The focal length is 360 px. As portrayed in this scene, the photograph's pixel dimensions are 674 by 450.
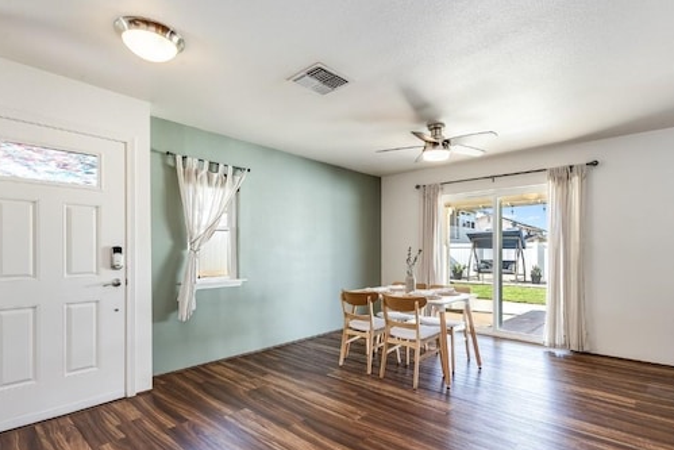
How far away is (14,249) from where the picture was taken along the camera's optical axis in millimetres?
2565

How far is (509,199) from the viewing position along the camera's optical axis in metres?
4.90

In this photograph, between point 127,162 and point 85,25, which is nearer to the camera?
point 85,25

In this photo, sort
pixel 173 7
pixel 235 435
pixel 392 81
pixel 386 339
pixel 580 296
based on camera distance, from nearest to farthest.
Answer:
pixel 173 7
pixel 235 435
pixel 392 81
pixel 386 339
pixel 580 296

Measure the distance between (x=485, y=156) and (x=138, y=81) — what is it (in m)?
4.15

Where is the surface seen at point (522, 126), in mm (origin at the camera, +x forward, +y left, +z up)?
(3738, -1938, 1018)

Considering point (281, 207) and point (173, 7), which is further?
point (281, 207)

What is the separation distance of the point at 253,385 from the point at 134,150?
7.67 feet

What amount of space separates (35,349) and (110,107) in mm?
1952

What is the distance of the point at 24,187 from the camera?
264 centimetres

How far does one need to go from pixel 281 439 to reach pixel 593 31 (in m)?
3.18

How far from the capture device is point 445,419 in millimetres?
2521

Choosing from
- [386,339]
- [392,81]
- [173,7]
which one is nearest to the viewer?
[173,7]

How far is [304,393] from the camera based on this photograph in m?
3.04

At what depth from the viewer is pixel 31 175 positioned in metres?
2.69

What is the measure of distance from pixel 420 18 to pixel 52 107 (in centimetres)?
270

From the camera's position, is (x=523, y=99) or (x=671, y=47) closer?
(x=671, y=47)

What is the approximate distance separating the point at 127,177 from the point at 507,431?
3559mm

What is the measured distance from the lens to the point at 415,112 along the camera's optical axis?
3406 millimetres

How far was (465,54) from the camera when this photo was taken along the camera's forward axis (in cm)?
241

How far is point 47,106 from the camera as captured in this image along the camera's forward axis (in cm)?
277

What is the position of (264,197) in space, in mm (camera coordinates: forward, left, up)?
(4529, 903, 322)

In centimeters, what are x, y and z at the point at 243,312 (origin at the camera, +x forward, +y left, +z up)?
(423, 110, -105)
